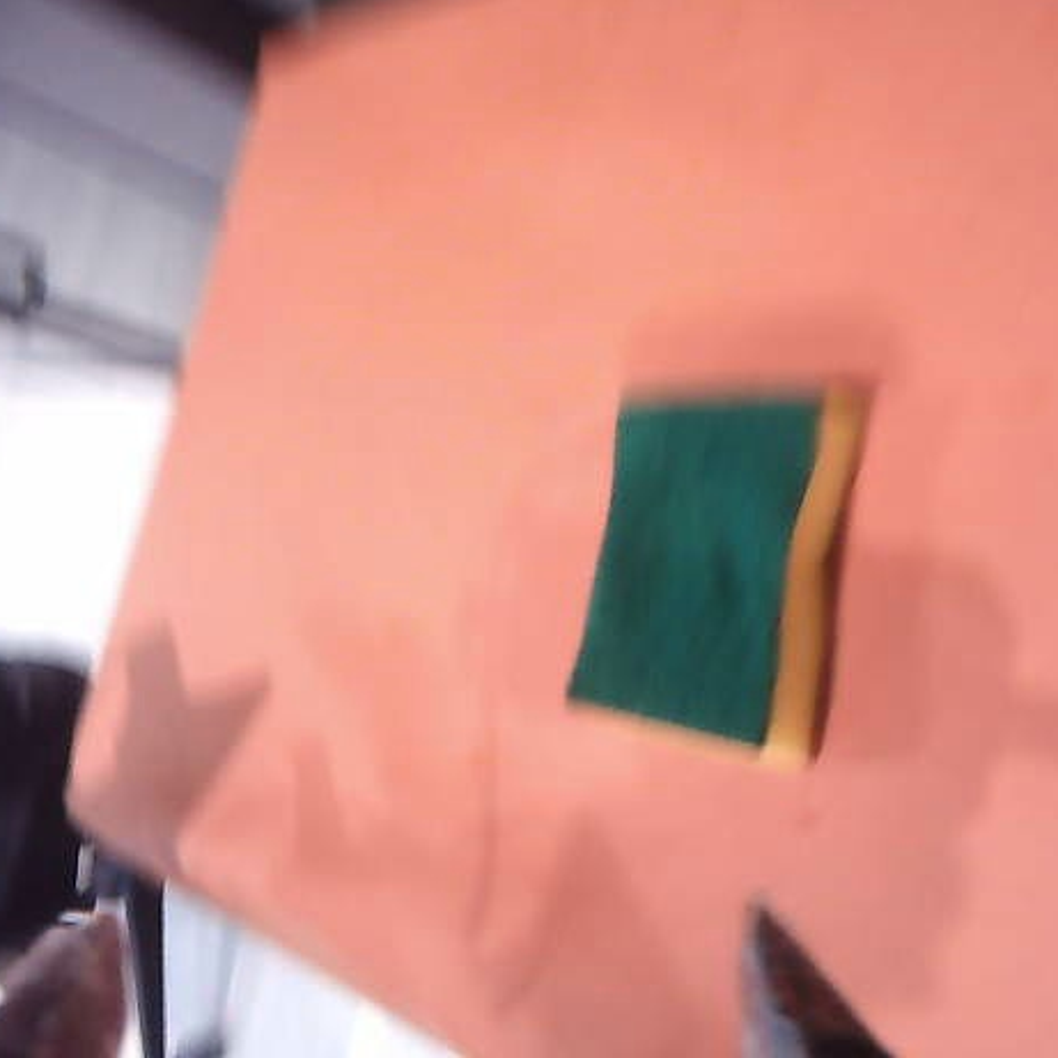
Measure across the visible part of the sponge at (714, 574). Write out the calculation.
Physical size ≈ 10.2 cm
Edge pixels: (692, 736), (740, 391)
Size in pixels = sqrt((740 - 692)^2 + (736 - 391)^2) = 348 px
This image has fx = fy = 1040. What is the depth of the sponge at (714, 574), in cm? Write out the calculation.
Distance = focal length * physical size / size in pixels = 1040 * 10.2 / 348 = 30.5 cm
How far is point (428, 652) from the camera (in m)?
0.410
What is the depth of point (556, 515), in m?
0.384
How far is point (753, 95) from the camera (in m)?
0.373
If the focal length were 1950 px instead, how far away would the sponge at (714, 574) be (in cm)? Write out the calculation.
Distance = focal length * physical size / size in pixels = 1950 * 10.2 / 348 = 57.2 cm
